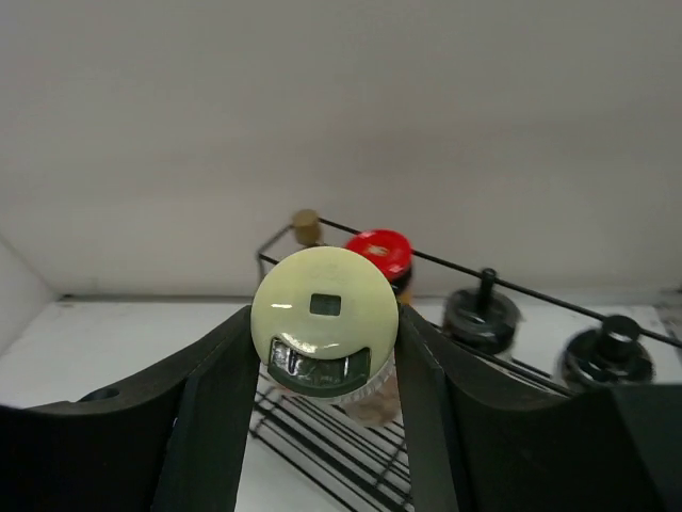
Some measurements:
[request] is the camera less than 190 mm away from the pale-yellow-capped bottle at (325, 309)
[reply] yep
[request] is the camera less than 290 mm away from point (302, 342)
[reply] yep
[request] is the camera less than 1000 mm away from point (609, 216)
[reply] yep
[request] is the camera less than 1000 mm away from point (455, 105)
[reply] yep
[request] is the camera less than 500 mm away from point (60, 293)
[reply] nope
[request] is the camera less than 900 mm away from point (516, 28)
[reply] yep
